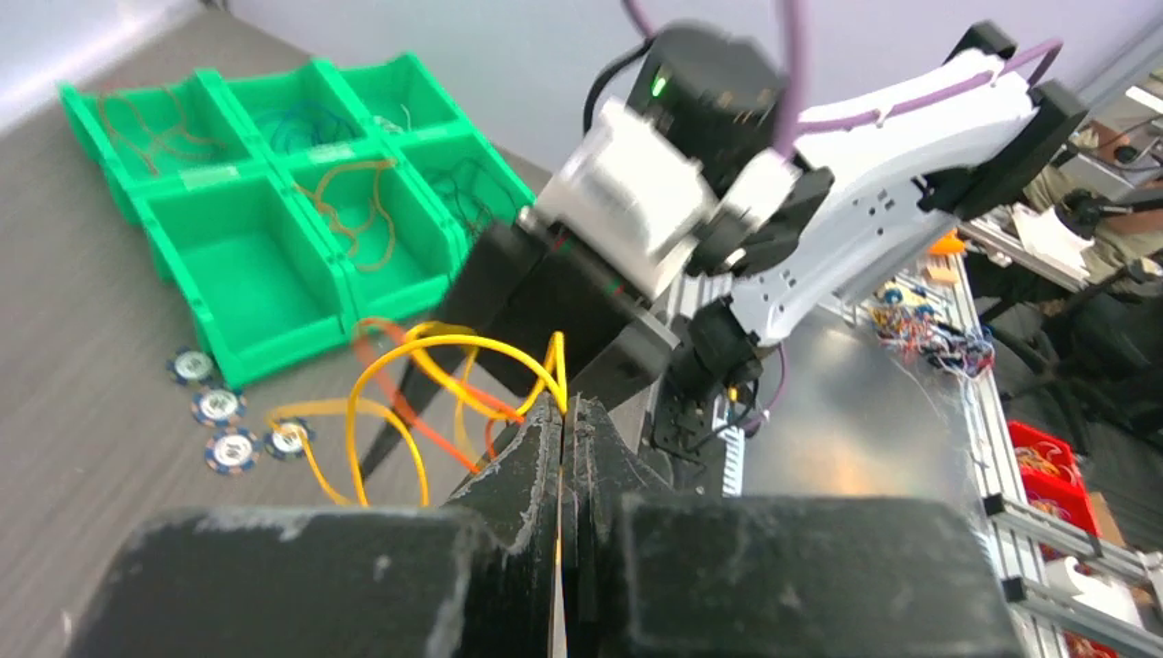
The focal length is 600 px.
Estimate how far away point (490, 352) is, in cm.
27.4
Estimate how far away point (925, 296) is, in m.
1.005
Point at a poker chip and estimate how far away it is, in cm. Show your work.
Pixel: (232, 453)
Opposite edges: (231, 428), (231, 474)
Span in the image = 474 - 428 = 46 px
Actual span: about 3.9 cm
Distance from the camera = focal length * actual span / span in the image = 600 * 3.9 / 46 = 50.9 cm
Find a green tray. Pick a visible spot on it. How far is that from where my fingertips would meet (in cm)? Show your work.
Where the fingertips would meet: pixel (568, 403), depth: about 14.9 cm
Green tray: pixel (253, 266), depth: about 59.0 cm
Ahead = object depth - fingertip depth = 59.0 - 14.9 = 44.1 cm
Right of the fingertips: about -32.5 cm
Down from the fingertips: about -8.2 cm
Distance = sqrt(ahead^2 + right^2 + down^2) = sqrt(44.1^2 + (-32.5)^2 + (-8.2)^2) = 55.4 cm
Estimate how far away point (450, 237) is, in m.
0.610
